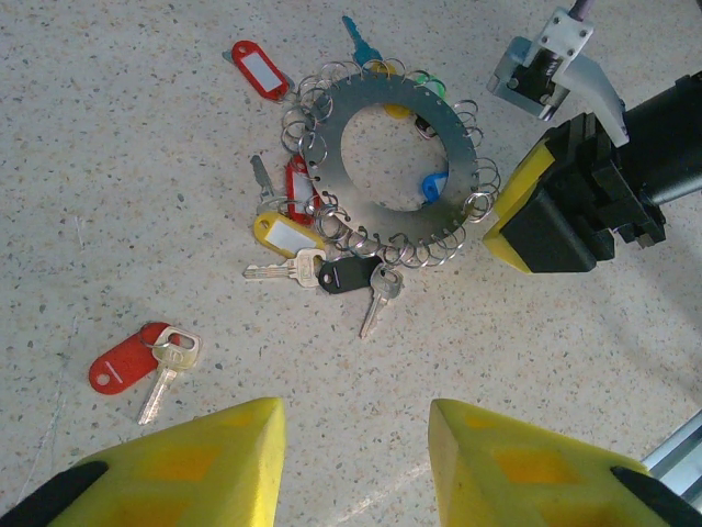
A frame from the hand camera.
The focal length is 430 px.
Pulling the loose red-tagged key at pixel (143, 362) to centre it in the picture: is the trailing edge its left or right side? left
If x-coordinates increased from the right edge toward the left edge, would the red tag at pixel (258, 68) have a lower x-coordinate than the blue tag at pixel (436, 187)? no
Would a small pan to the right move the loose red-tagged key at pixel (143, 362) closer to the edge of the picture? yes
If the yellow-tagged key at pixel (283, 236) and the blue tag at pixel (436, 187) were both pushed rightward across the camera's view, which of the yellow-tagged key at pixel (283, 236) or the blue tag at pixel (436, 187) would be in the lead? the blue tag
